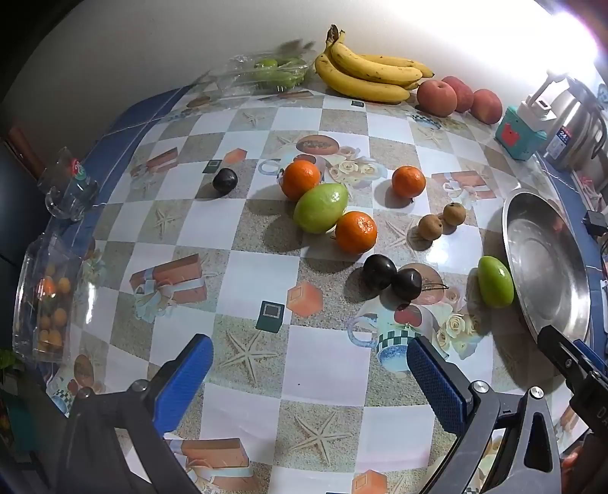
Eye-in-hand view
which way does the green mango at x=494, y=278 need to move to get to the orange at x=355, y=228? left or right?
left
Does the orange at x=355, y=228 measure under 5.5 cm across? Answer yes or no.
yes
